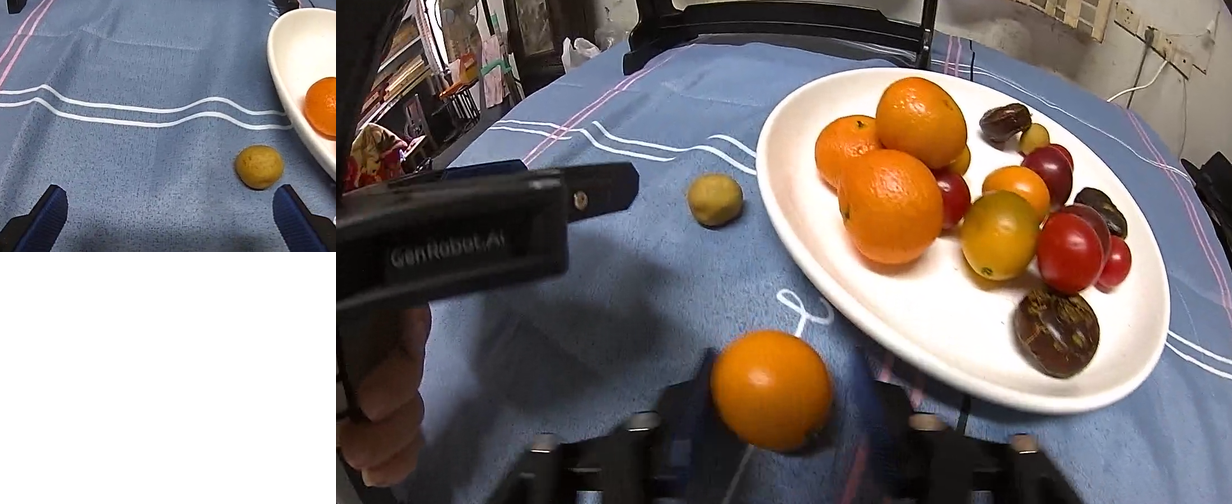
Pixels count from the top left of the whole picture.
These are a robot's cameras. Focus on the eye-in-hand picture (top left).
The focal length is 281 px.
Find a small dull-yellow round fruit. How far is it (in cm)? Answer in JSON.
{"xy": [259, 167], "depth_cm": 15.3}
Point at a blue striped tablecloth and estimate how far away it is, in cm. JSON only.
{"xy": [129, 68], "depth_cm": 22.5}
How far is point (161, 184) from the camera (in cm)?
16.1
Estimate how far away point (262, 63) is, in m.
0.238
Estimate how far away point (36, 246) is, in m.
0.079
